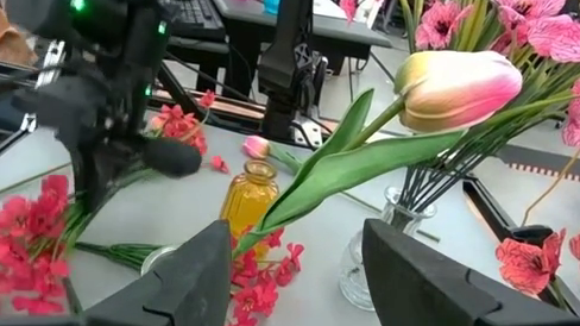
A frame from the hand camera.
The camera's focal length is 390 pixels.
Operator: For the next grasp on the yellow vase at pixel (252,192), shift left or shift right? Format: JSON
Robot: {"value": "left"}
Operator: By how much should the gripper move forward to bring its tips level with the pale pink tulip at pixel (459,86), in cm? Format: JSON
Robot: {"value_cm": 4.5}
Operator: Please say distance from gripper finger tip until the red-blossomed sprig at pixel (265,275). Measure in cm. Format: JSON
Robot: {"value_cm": 30.2}
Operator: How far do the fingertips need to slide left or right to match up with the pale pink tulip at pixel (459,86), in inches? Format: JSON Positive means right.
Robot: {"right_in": 2.4}
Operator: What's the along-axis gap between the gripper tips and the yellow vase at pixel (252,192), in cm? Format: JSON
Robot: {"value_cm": 26.8}
